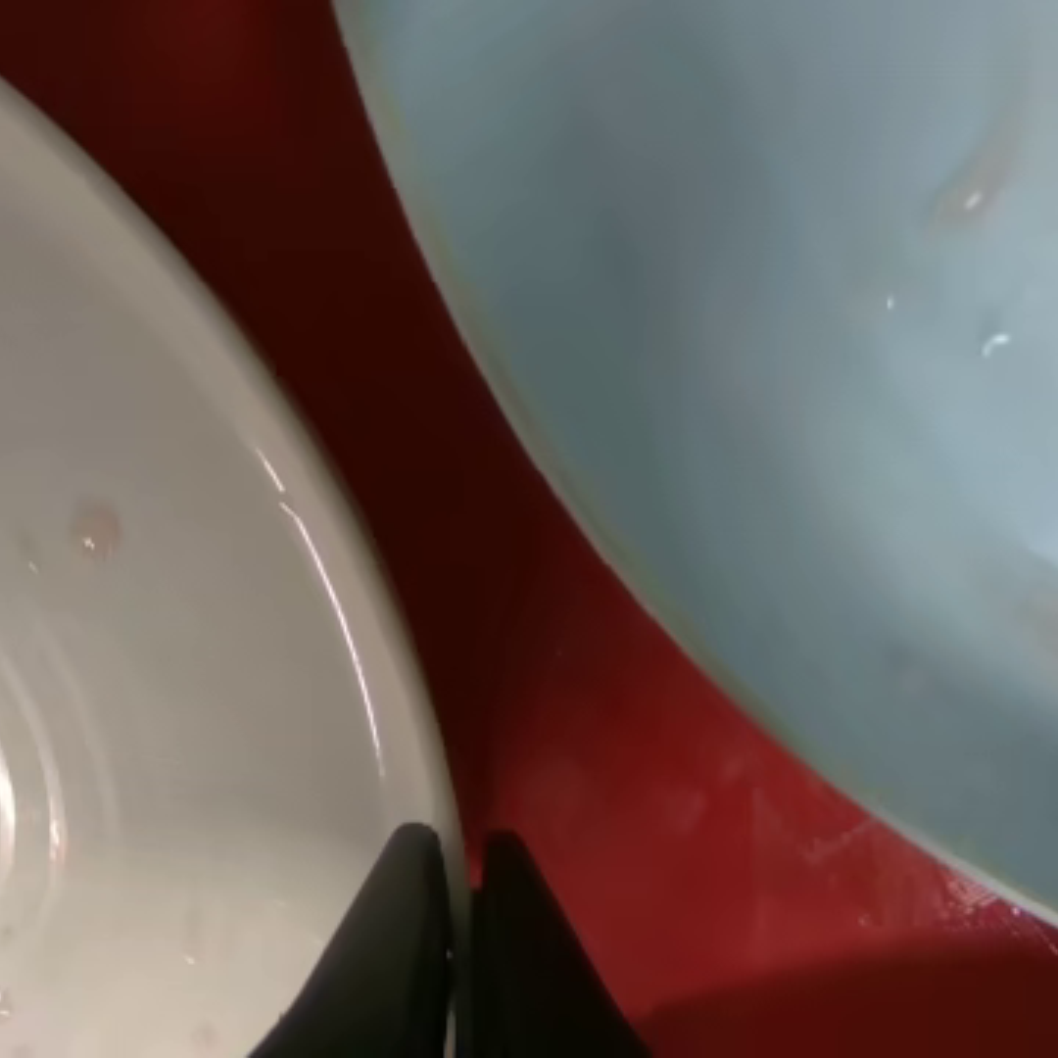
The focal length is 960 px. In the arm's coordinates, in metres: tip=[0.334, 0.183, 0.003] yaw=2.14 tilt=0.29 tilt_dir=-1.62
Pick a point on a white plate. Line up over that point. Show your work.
White plate: pixel (36, 759)
Where the gripper would land: (476, 820)
Offset right in the image: about -0.053 m
Offset up in the image: about 0.002 m
Image right, in the arm's axes = (cos(yaw), sin(yaw)) = (cos(2.14), sin(2.14)) = (-0.539, 0.842)
Image up, in the arm's axes = (-sin(yaw), cos(yaw)) = (-0.842, -0.539)
Move = offset right * image right + offset up * image up = -0.053 * (-0.539, 0.842) + 0.002 * (-0.842, -0.539) = (0.027, -0.046) m
New position = tip + move = (0.334, 0.183) + (0.027, -0.046) = (0.361, 0.137) m
Distance to move = sqrt(0.027^2 + (-0.046)^2) = 0.053 m
Lined up before moving (within 0.02 m)? 0.053 >= 0.02, so no
